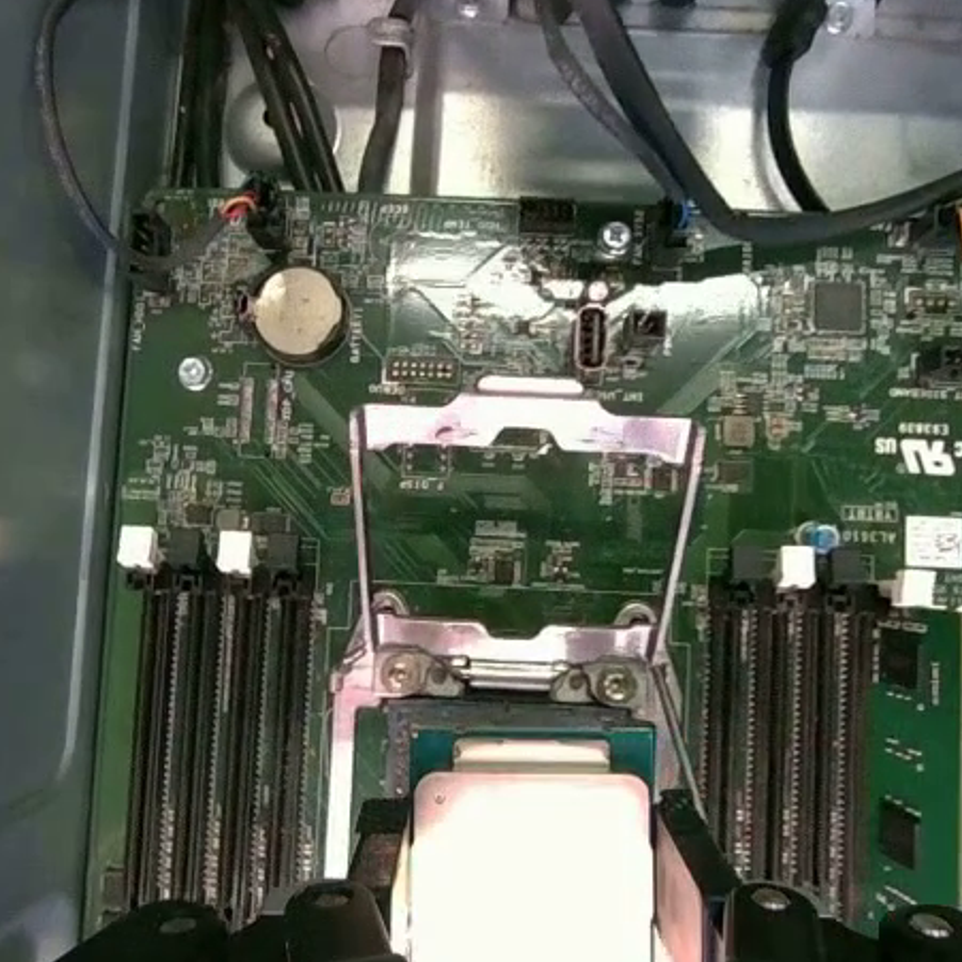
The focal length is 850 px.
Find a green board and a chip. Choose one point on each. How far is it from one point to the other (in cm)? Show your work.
Green board: pixel (882, 397), depth ≈ 19.1 cm
Chip: pixel (901, 828), depth ≈ 16.6 cm
Gap across the image ≈ 8.8 cm
Depth gap = 19.1 - 16.6 = 2.5 cm
Straight-line distance = sqrt(gap across the image^2 + depth gap^2) = sqrt(8.8^2 + 2.5^2) = 9.1 cm
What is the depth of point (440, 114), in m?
0.213
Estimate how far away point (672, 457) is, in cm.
14.8
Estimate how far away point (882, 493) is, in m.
0.190
